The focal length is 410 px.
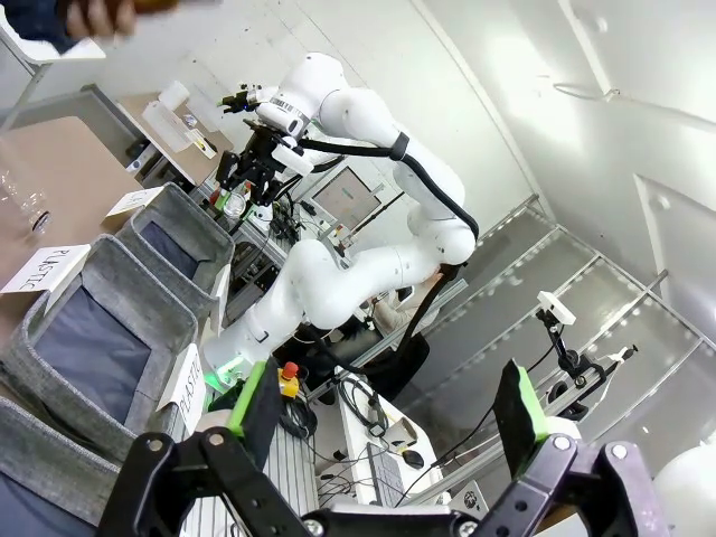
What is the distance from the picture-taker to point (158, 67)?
2.808 meters

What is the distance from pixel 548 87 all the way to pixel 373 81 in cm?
157.1

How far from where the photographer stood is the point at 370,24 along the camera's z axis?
10.279 ft

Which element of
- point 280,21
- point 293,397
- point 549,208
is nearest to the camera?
point 293,397

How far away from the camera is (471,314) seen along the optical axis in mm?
3858

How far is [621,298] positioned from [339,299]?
2.945 metres

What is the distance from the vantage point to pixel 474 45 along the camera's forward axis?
303.3 cm

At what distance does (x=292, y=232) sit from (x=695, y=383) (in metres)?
2.920

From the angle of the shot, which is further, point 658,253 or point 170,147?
point 658,253

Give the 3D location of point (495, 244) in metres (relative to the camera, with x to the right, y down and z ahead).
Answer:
(1.520, -0.340, 4.333)

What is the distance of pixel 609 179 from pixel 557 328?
264.1 centimetres

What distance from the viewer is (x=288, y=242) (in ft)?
7.316

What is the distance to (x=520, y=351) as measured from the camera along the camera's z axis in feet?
10.480

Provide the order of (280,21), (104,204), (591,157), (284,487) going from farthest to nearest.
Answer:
1. (280,21)
2. (591,157)
3. (284,487)
4. (104,204)

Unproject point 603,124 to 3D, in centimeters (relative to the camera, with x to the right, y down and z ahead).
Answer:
(159.8, -97.9, 218.4)

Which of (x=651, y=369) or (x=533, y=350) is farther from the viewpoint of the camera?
(x=533, y=350)

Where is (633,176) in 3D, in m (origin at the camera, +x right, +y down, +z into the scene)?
(1.837, -0.659, 2.218)

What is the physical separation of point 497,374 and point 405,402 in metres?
0.908

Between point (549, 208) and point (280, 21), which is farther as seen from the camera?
point (549, 208)

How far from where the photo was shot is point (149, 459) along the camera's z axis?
0.085 metres

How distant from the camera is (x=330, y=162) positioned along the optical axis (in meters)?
1.887

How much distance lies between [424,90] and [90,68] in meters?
2.980

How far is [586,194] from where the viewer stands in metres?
3.050
